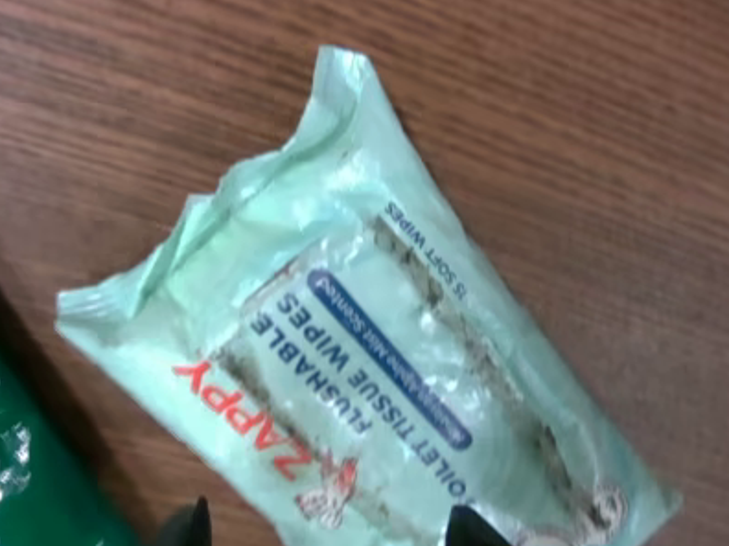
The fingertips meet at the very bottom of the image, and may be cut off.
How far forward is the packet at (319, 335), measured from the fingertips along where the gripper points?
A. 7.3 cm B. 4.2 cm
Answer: B
